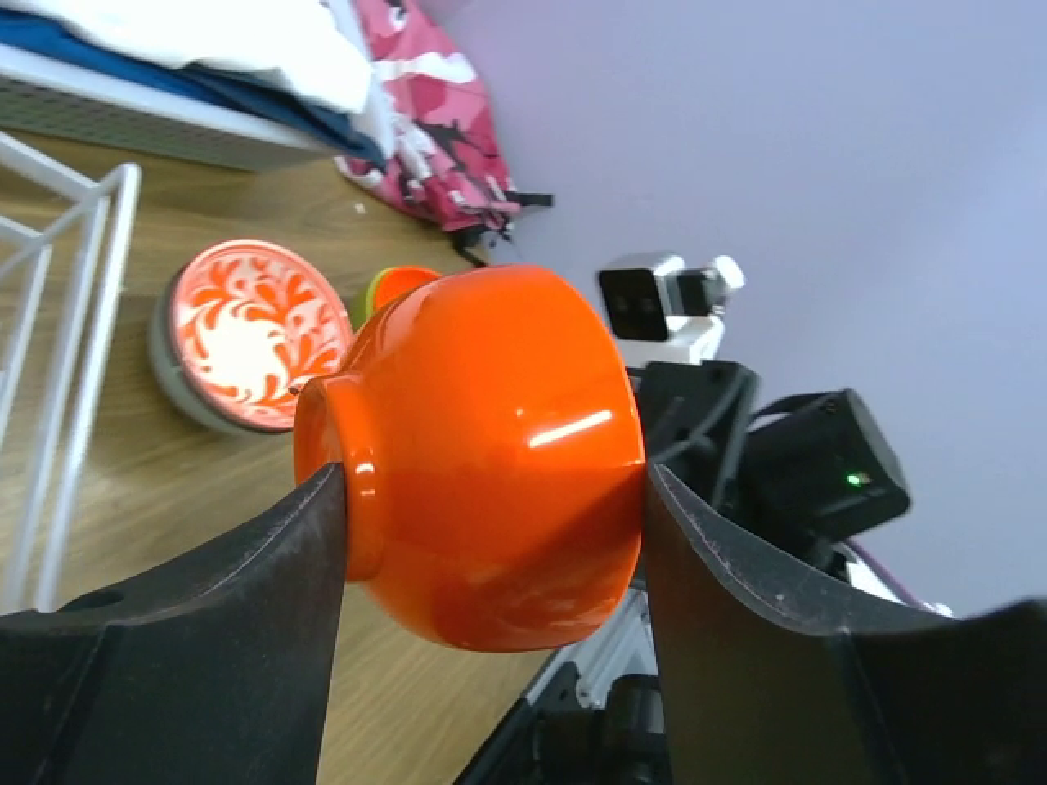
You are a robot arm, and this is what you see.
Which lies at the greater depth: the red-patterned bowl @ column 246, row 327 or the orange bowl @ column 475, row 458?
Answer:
The red-patterned bowl.
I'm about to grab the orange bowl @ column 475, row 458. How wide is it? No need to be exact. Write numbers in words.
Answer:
Eight centimetres.
